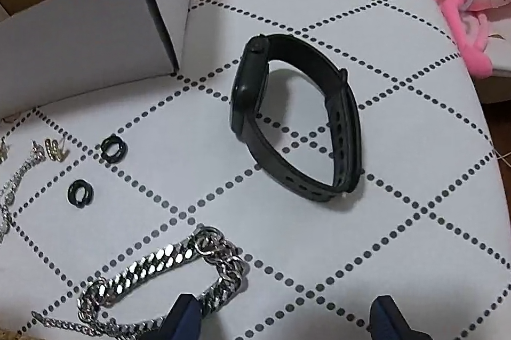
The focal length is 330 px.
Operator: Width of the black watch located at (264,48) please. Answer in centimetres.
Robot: I'd put it at 5.2 centimetres.
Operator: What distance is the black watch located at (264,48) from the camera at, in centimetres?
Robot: The camera is 12.0 centimetres from the black watch located at (264,48).
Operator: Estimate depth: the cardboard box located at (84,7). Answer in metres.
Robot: It's roughly 0.095 metres from the lens.
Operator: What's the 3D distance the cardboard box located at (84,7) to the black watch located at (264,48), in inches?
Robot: Straight line: 3.1 inches.
